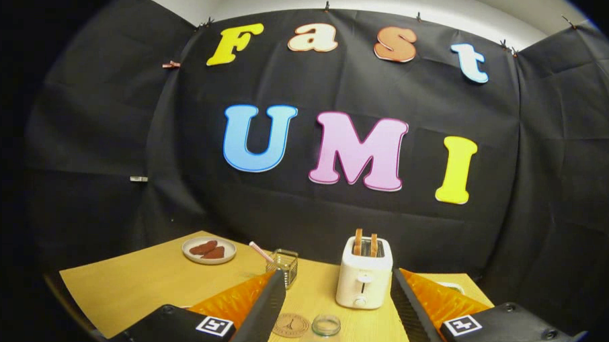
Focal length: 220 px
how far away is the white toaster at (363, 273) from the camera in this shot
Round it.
About 41 cm
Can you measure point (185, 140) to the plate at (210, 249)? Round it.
About 65 cm
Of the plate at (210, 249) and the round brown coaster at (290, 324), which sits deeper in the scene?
The plate
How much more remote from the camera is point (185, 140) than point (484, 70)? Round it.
About 36 cm
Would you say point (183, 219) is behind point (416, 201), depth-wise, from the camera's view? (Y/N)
Y
